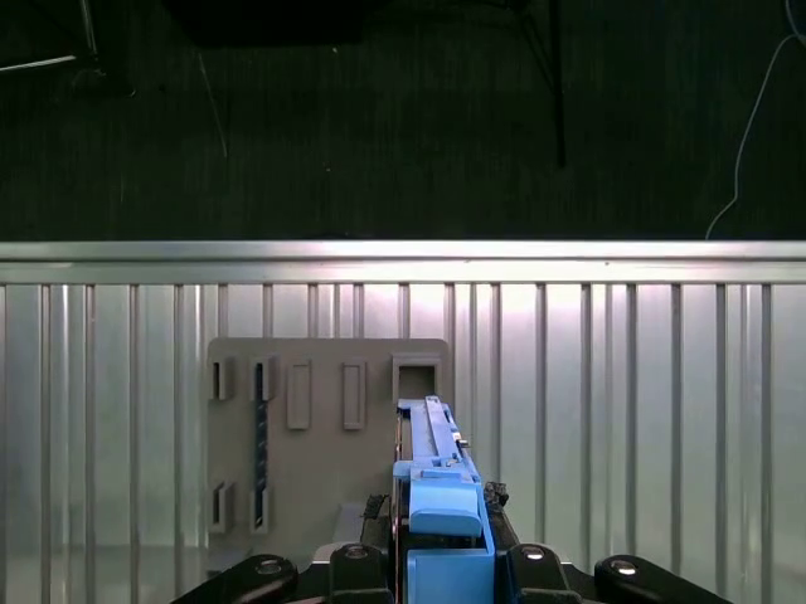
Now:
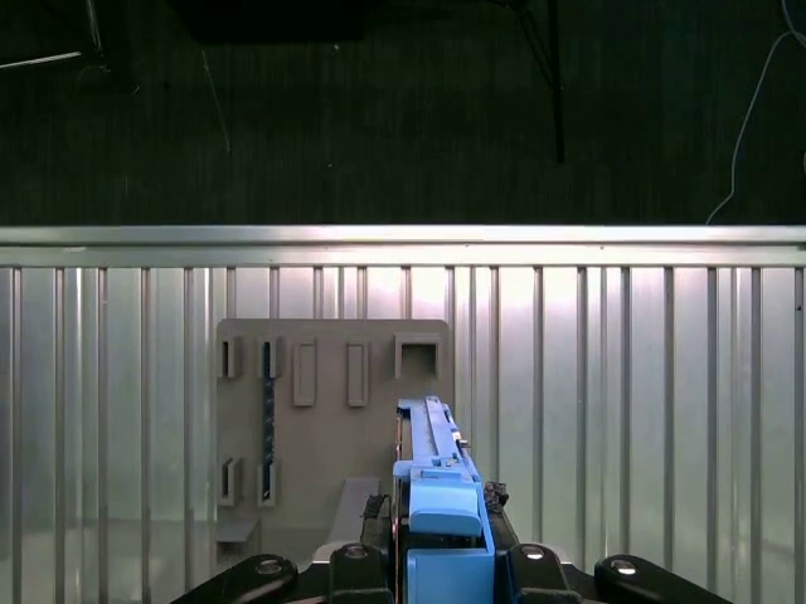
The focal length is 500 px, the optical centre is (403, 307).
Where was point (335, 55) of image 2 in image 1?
[334, 58]
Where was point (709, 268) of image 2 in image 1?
[718, 285]
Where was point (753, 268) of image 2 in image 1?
[764, 285]
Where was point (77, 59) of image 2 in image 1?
[71, 63]
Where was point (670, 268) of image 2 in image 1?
[678, 285]
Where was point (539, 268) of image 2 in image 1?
[542, 285]
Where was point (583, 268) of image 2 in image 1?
[587, 285]
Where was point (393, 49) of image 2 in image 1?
[392, 52]
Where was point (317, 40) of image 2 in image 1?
[315, 43]
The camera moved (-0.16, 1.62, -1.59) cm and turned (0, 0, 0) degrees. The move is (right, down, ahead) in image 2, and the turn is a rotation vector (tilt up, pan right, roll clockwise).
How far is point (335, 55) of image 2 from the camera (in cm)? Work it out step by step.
In image 1: (334, 58)
Lens distortion: small
With the camera's turn undone = (334, 58) rotated by (0, 0, 0) degrees = (334, 58)
Disparity in y = 58 - 55 = 3 px, too small to triangulate
Depth ≈ 127.9 cm
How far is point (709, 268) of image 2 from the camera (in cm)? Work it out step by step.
In image 1: (718, 285)
Lens distortion: small
With the camera's turn undone = (718, 285) rotated by (0, 0, 0) degrees = (718, 285)
Disparity in y = 285 - 268 = 17 px
Pixels from centre = 285 - 307 = -22 px
Depth = (focal length × move down - pixels from centre × move ahead) / disparity = (500 × 1.62 - (-22) × (-1.59)) / 17 = (810 - 34.98) / 17 = 775.02 / 17 = 45.6 cm
